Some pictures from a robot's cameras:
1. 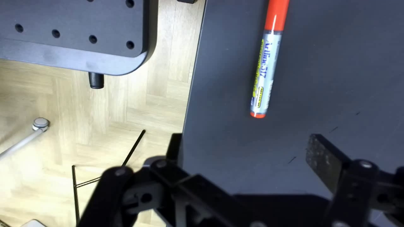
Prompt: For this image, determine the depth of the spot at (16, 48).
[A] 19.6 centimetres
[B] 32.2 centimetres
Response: [A] 19.6 centimetres

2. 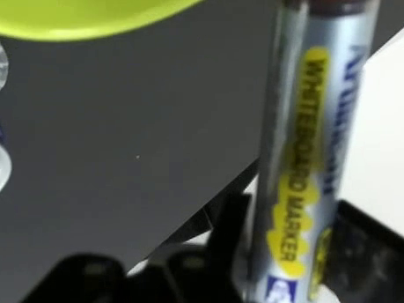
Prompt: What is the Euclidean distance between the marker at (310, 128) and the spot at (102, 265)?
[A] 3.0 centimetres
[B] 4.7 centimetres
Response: [B] 4.7 centimetres

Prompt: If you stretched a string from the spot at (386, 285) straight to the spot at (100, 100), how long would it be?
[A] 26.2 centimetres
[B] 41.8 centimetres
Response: [A] 26.2 centimetres

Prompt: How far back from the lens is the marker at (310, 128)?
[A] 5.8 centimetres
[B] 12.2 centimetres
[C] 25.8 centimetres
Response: [B] 12.2 centimetres

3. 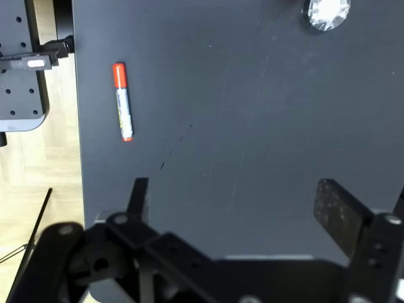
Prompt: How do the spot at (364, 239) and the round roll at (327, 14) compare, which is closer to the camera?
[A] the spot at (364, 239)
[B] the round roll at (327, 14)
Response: [A] the spot at (364, 239)

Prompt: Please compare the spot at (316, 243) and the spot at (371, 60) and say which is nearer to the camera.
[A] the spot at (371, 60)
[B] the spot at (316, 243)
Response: [A] the spot at (371, 60)

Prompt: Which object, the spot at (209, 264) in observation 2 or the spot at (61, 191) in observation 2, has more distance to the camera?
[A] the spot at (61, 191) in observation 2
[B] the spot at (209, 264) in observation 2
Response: [A] the spot at (61, 191) in observation 2

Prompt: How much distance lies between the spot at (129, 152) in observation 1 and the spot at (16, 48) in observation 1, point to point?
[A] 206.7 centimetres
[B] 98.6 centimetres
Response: [B] 98.6 centimetres

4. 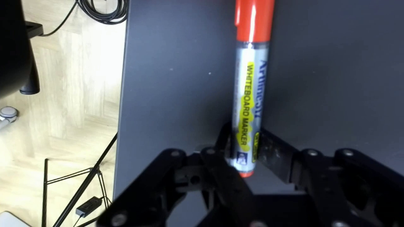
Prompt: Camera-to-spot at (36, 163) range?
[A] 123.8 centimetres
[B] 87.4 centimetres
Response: [A] 123.8 centimetres

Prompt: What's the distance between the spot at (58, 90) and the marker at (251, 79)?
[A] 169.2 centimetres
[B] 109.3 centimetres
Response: [B] 109.3 centimetres

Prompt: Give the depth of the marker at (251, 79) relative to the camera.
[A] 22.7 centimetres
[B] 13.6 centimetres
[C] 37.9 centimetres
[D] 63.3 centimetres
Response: [B] 13.6 centimetres

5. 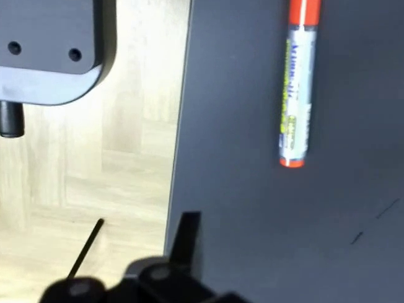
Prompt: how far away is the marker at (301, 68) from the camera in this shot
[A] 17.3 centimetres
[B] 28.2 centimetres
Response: [B] 28.2 centimetres

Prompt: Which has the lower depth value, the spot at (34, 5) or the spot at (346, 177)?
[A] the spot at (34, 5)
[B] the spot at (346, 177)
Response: [A] the spot at (34, 5)

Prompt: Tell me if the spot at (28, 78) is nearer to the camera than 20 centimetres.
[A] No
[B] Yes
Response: [A] No

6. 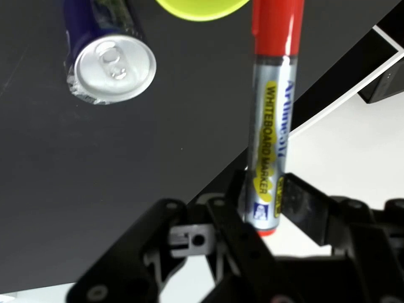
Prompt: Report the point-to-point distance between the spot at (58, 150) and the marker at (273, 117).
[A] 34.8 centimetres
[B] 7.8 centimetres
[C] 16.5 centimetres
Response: [A] 34.8 centimetres

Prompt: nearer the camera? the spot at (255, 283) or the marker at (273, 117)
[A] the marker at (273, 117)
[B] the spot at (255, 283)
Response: [B] the spot at (255, 283)

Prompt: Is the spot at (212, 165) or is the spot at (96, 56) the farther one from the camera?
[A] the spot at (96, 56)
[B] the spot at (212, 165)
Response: [B] the spot at (212, 165)

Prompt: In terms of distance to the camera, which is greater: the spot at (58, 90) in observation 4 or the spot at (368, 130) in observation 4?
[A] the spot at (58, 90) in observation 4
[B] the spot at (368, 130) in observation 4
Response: [A] the spot at (58, 90) in observation 4

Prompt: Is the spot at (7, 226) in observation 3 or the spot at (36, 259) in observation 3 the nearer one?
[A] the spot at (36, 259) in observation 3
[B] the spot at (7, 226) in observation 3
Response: [A] the spot at (36, 259) in observation 3

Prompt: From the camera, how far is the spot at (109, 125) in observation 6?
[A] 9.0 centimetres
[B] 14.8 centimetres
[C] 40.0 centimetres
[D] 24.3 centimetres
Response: [C] 40.0 centimetres

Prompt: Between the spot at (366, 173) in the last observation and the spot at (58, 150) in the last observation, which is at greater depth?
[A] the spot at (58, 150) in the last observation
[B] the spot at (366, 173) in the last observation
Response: [B] the spot at (366, 173) in the last observation

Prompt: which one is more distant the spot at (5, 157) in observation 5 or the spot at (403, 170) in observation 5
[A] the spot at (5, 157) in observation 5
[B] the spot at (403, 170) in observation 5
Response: [A] the spot at (5, 157) in observation 5

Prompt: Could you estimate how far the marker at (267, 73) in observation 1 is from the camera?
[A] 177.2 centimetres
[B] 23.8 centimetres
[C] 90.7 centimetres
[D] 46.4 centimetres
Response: [B] 23.8 centimetres

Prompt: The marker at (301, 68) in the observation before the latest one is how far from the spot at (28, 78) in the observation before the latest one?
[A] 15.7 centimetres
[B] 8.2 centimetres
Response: [A] 15.7 centimetres

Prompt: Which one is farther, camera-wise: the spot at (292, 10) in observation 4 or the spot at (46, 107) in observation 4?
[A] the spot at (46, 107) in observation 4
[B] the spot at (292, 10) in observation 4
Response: [A] the spot at (46, 107) in observation 4

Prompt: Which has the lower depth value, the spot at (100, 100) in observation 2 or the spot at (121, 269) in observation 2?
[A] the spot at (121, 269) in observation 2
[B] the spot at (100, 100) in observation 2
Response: [A] the spot at (121, 269) in observation 2

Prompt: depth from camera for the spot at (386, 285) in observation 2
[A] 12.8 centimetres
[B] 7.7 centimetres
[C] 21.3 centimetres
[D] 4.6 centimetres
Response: [A] 12.8 centimetres

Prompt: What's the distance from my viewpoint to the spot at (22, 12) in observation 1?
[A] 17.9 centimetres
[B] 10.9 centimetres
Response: [A] 17.9 centimetres

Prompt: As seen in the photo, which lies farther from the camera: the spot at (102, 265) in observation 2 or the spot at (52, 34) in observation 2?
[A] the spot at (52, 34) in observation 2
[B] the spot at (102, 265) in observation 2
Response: [A] the spot at (52, 34) in observation 2

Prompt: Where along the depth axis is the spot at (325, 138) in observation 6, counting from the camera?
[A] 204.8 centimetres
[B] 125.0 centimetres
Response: [B] 125.0 centimetres

